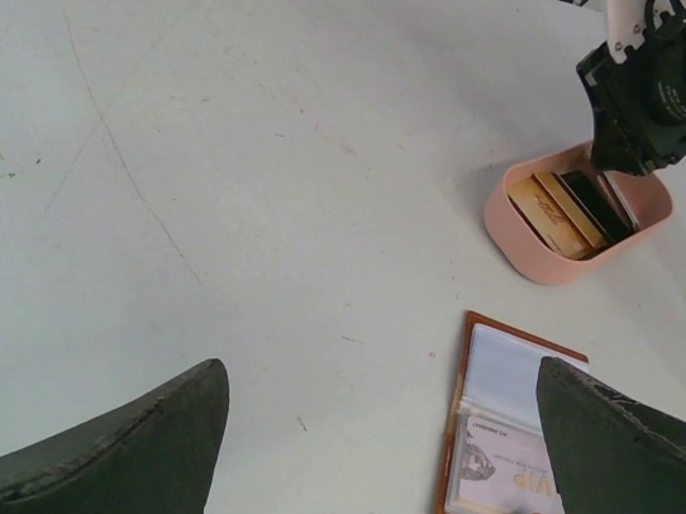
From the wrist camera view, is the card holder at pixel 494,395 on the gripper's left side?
no
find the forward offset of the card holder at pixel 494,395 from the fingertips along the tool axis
0.105 meters
